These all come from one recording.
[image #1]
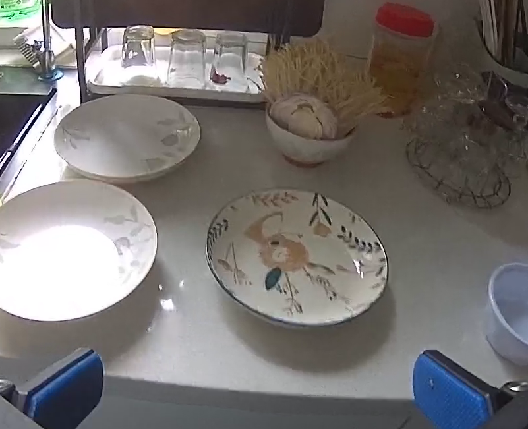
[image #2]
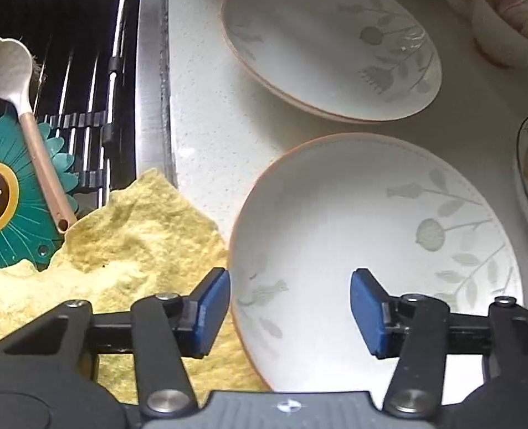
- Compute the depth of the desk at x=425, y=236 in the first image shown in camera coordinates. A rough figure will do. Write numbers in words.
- Five hundred forty-four millimetres.
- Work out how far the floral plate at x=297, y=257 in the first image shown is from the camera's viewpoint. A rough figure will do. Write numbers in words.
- Four hundred eighty-two millimetres.
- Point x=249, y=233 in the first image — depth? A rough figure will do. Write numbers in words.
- Four hundred ninety-five millimetres.
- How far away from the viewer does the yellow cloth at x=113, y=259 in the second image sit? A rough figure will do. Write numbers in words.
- Two hundred fifty-one millimetres.
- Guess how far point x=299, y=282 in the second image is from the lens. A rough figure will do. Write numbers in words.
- Two hundred fifty-one millimetres.
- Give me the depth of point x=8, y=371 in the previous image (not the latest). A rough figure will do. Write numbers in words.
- Three hundred sixty-eight millimetres.
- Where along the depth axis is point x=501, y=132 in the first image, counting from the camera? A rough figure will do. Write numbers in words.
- Five hundred thirty-two millimetres.
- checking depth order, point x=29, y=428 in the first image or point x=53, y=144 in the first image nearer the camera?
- Point x=29, y=428 in the first image.
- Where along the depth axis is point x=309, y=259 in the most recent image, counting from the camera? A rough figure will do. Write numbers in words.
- Two hundred fifty-eight millimetres.
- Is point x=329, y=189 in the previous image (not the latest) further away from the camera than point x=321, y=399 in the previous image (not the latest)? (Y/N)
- Y.
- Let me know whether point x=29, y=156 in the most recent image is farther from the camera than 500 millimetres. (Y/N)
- N.
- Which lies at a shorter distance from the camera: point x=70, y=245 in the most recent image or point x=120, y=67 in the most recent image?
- Point x=70, y=245 in the most recent image.
